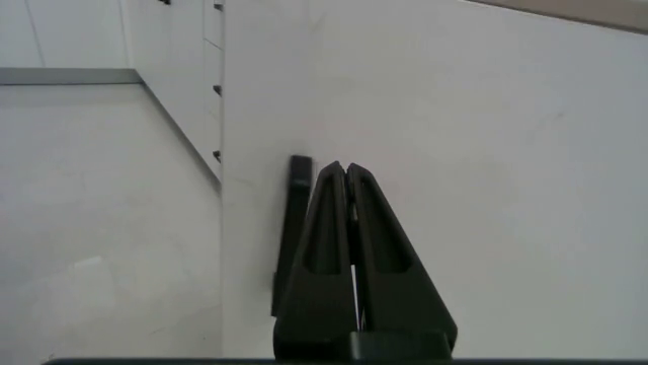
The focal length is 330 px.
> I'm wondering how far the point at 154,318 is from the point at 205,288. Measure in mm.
About 130 mm apart.
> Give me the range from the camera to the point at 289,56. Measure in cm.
Roughly 14.1 cm.
